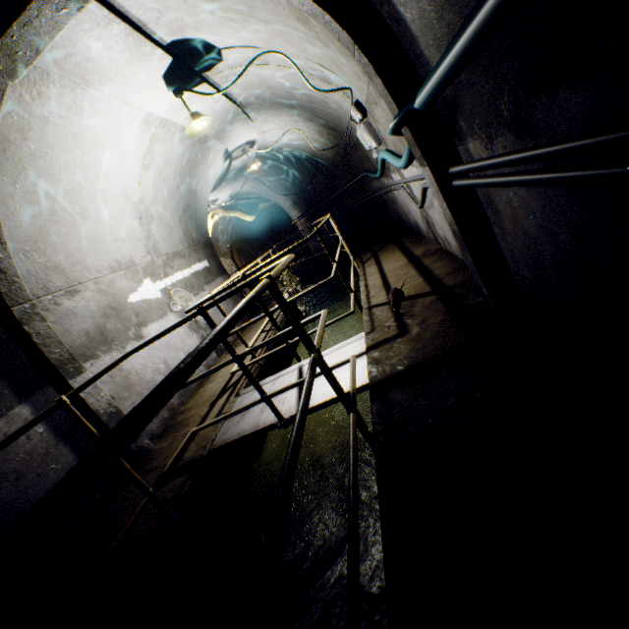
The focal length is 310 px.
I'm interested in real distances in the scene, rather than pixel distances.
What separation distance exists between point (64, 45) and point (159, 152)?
2.73 meters

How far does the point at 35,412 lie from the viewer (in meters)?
3.23

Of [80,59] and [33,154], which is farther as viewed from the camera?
[33,154]

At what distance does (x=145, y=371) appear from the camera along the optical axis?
466 centimetres

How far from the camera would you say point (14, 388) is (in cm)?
315

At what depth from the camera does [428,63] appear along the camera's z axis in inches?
74.6

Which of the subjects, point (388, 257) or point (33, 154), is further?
point (388, 257)

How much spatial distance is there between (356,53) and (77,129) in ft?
11.5

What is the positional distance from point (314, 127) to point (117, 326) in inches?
244

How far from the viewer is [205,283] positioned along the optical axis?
7.16m

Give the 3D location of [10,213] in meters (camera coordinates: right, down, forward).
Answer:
(-3.27, -1.08, 3.38)

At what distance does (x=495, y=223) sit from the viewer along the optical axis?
229cm

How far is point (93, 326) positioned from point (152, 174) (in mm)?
2954

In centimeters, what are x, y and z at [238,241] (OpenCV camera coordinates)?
(-454, -437, 1875)

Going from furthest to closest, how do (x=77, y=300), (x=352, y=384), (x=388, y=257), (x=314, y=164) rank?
(x=314, y=164) > (x=388, y=257) > (x=77, y=300) > (x=352, y=384)

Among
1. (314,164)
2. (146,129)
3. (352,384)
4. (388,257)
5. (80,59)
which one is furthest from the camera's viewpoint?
(314,164)

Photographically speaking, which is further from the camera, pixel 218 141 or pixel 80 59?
pixel 218 141

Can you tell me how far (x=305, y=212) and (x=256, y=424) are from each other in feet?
33.5

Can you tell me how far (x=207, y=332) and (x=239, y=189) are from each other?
7790mm

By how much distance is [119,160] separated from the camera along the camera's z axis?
4660mm

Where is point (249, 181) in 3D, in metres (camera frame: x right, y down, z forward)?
(-2.38, -4.85, 11.46)

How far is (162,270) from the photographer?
594 cm

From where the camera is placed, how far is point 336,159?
8711mm
